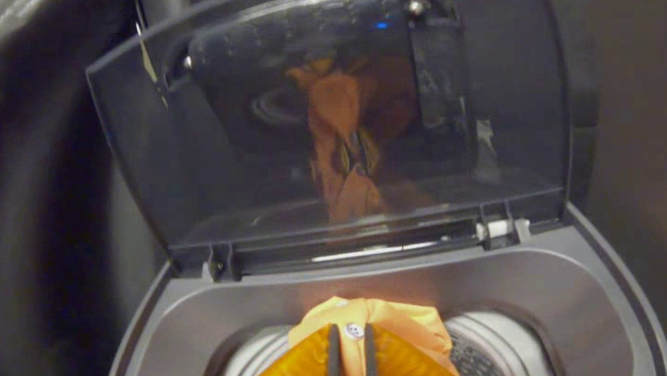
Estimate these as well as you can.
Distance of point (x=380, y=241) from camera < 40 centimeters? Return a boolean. True
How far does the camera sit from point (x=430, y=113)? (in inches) 7.2 inches.
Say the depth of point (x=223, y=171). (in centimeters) 21.6 centimeters.
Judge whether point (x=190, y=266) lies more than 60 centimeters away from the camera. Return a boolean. False
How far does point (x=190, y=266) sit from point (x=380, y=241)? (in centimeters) 18.2 centimeters.
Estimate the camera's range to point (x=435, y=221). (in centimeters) 21.6 centimeters.
